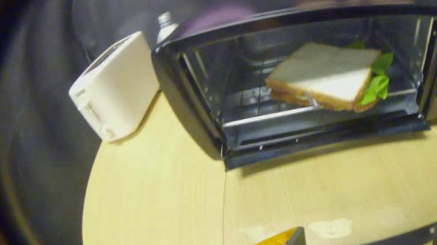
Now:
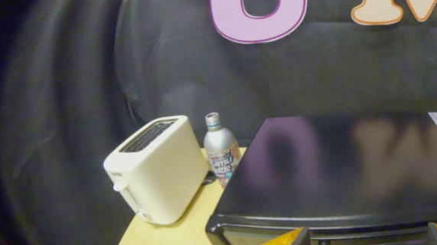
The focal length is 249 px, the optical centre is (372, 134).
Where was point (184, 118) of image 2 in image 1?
[137, 33]
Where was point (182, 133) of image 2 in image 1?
[137, 43]
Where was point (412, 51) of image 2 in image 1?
out of view
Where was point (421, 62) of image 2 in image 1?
out of view
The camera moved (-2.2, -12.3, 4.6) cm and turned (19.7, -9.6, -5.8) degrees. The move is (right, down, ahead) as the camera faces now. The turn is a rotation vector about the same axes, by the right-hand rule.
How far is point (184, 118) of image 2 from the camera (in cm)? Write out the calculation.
Match in image 1: (137, 33)
Lens distortion: too large to triangulate
Depth by eye ≈ 40.2 cm
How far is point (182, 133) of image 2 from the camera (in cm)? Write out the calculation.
Match in image 1: (137, 43)
Lens distortion: too large to triangulate
Depth by eye ≈ 38.4 cm
